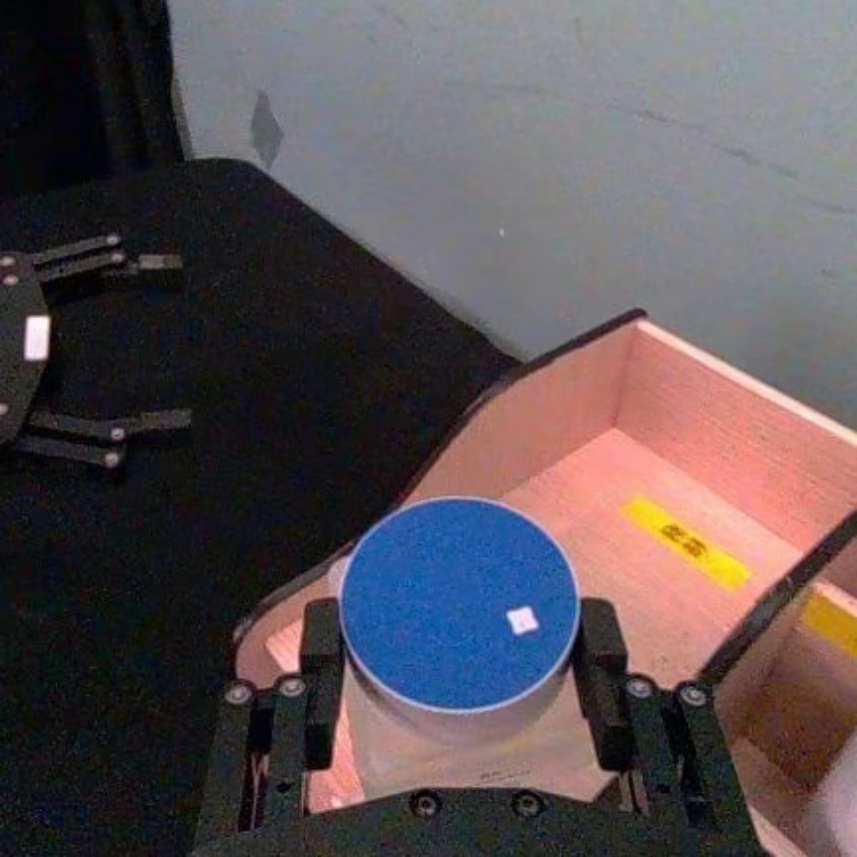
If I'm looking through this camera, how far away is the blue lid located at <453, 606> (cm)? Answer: Estimated at 14.7 centimetres.
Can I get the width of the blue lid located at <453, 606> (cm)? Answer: My estimate is 4.5 centimetres.
